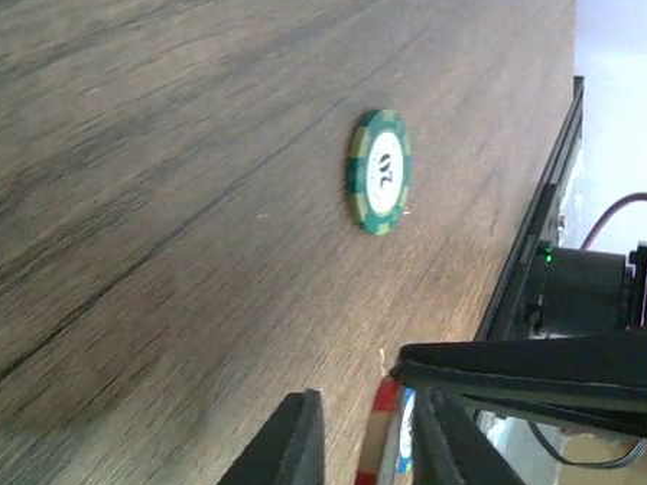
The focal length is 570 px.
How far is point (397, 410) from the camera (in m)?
0.100
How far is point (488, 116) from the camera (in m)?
0.295
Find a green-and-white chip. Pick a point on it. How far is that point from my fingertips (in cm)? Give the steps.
Where the fingertips would meet: pixel (369, 424), depth ≈ 9.5 cm
Green-and-white chip: pixel (380, 149), depth ≈ 17.6 cm
Forward = object depth − fingertip depth = 17.6 − 9.5 = 8.1 cm
Right of the fingertips ≈ 0.4 cm
Down from the fingertips ≈ -5.6 cm
Total distance = √(forward² + right² + down²) = √(8.1² + 0.4² + (-5.6)²) = 9.9 cm
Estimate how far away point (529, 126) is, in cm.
39.5
